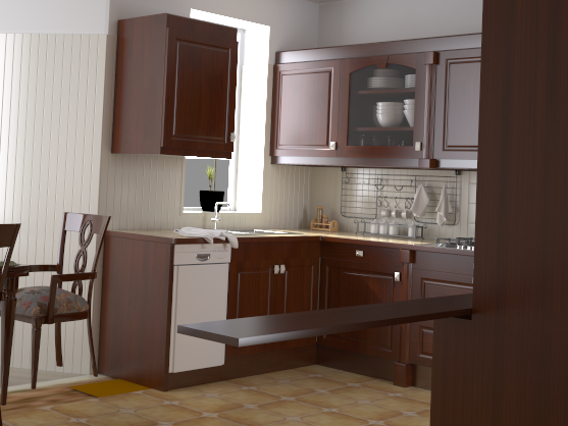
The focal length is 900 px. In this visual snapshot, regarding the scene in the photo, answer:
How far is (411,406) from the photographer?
4827 mm

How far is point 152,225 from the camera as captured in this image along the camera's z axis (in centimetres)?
543

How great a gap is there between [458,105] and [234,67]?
1.31 m

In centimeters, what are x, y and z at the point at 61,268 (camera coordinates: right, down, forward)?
(-107, 27, 431)

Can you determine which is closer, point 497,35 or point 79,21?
point 497,35

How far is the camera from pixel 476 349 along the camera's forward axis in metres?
2.62

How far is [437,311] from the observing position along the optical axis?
252 centimetres

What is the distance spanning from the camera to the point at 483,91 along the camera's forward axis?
260 centimetres

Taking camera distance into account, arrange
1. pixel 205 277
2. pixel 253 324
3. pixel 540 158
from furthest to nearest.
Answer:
pixel 205 277 > pixel 540 158 > pixel 253 324

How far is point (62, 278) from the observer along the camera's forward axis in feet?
12.9

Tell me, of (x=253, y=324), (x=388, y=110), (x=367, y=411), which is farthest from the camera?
(x=388, y=110)

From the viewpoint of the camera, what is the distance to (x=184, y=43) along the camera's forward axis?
4.94 metres

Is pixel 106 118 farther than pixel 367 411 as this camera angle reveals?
Yes

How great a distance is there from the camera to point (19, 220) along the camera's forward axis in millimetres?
5199

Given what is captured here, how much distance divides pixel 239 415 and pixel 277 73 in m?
2.57

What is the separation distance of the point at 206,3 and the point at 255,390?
95.4 inches

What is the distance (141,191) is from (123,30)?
96cm

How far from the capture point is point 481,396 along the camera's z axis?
2610mm

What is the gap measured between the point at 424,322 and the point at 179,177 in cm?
170

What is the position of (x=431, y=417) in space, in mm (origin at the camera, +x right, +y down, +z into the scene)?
(430, 594, 2719)

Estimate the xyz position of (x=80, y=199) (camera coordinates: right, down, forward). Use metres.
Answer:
(-1.17, -0.08, 5.14)

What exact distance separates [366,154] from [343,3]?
1331 millimetres

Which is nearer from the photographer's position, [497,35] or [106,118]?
[497,35]
